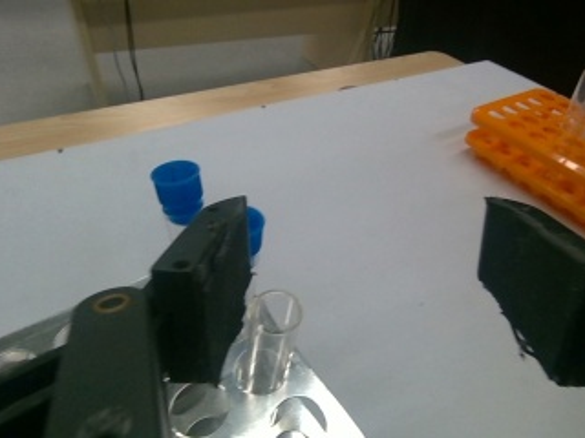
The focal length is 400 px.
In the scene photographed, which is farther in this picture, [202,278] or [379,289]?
[379,289]

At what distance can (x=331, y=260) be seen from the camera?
28.2 centimetres

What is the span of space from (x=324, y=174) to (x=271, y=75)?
1.82 metres

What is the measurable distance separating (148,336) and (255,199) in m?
0.27

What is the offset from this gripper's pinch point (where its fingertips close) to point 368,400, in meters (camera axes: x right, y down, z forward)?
(0.021, 0.095, 0.098)

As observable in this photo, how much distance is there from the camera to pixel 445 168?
37.4cm

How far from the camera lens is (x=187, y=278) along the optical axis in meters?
0.07

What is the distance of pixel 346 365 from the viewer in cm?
22.3

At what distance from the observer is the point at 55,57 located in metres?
2.15

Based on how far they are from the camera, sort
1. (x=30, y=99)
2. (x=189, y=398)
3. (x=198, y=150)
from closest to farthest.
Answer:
(x=189, y=398)
(x=198, y=150)
(x=30, y=99)

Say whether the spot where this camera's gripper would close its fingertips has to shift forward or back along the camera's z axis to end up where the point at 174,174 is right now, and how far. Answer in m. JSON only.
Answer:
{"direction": "forward", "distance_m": 0.031}

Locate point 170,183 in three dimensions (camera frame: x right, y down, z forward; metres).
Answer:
(-0.040, -0.012, 0.135)

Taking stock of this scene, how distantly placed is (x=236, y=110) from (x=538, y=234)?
43.5 centimetres

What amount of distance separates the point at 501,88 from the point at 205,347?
22.77 inches

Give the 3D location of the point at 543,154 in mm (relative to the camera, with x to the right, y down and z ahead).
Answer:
(213, -55, 318)

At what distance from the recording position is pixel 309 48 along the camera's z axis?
2.17 metres

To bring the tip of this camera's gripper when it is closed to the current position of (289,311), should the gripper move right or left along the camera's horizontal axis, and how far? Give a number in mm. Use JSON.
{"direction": "left", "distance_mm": 20}

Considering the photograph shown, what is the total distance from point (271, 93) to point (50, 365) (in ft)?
1.59

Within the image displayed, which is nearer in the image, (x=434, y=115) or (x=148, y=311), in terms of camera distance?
(x=148, y=311)

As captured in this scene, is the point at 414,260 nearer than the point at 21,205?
Yes

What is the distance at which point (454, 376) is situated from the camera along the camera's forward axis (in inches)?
8.63

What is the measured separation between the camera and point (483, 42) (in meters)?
1.25

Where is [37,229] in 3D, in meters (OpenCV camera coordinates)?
(-0.177, 0.007, 0.291)

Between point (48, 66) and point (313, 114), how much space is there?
2129 mm

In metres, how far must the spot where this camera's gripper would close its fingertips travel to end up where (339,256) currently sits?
0.18

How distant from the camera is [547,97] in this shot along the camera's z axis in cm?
40.3

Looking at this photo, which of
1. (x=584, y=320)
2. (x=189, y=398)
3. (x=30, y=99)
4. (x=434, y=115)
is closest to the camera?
(x=584, y=320)
